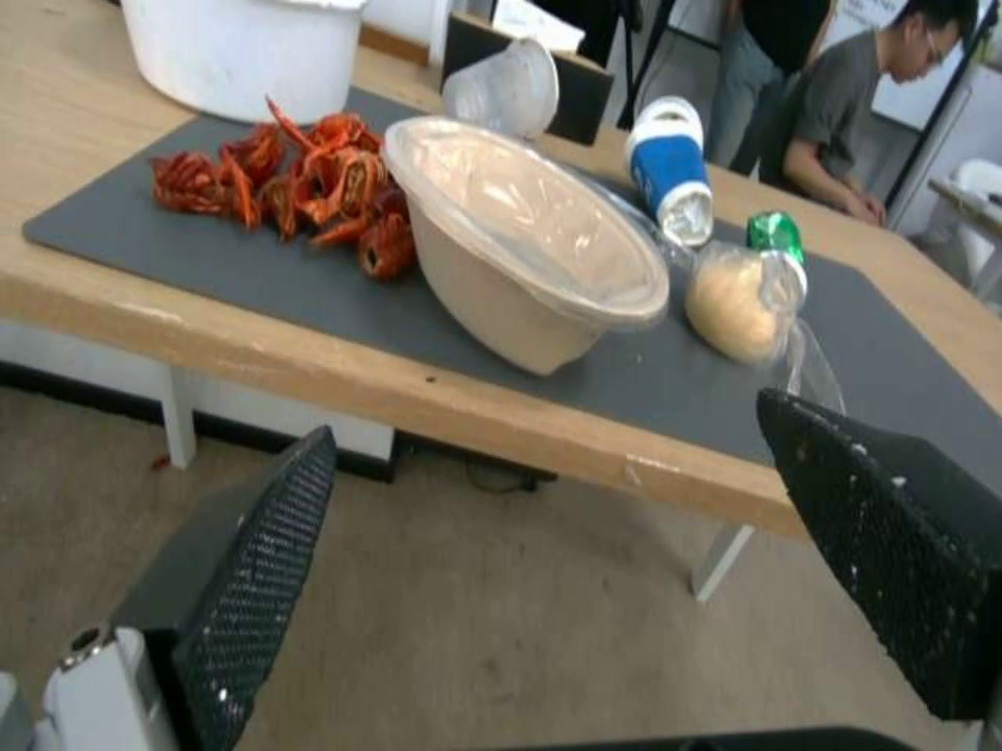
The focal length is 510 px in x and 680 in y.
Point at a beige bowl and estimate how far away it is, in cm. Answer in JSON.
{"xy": [554, 251], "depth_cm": 35.3}
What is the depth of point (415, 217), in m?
0.300
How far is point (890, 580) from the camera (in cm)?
8.1
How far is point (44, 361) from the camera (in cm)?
105.7
